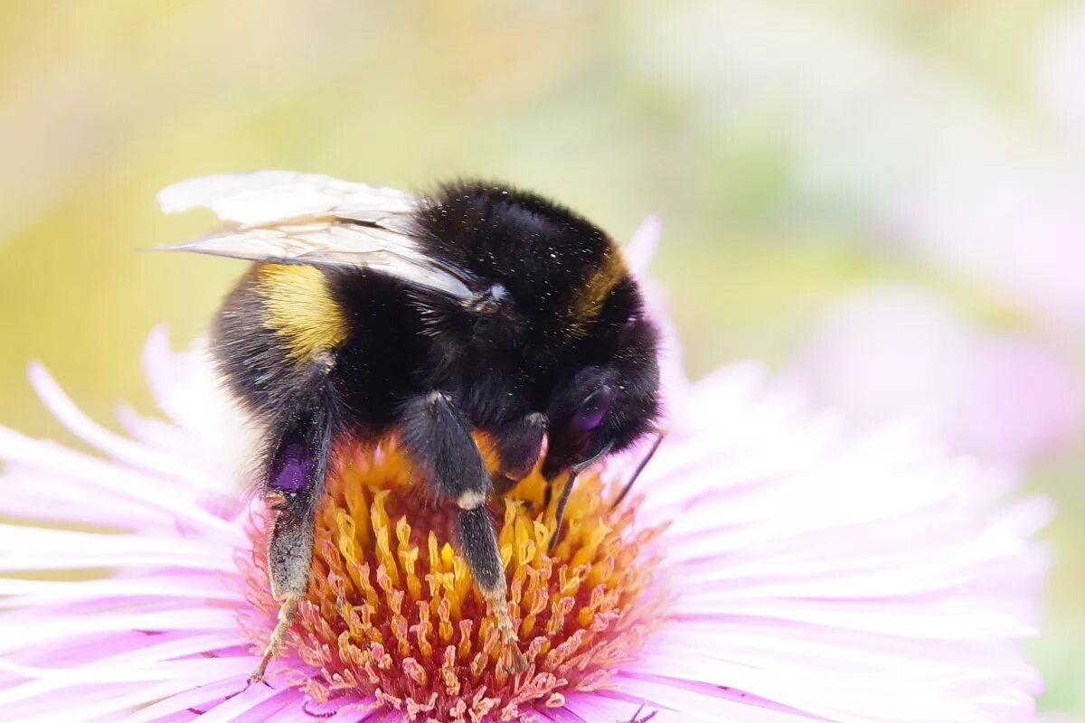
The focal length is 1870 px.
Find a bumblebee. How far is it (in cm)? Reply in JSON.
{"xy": [423, 349], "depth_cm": 5.2}
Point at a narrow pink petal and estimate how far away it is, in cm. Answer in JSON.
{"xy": [108, 436], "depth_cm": 6.4}
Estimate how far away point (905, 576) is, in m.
0.06
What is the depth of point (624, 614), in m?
0.06
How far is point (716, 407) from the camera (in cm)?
7.4
